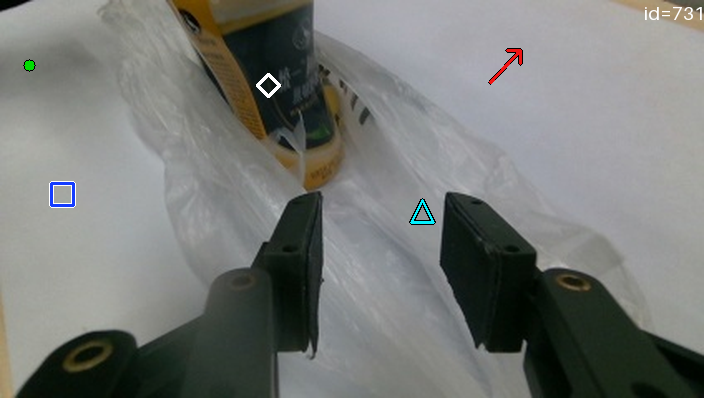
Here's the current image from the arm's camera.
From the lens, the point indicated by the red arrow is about 29.0 cm away.
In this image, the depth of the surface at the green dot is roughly 35.9 cm.
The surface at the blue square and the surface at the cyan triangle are 24.8 cm apart.
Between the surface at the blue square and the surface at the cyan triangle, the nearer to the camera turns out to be the surface at the cyan triangle.
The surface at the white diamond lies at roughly 16.2 cm from the camera.
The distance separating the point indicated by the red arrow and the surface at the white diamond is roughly 22.7 cm.
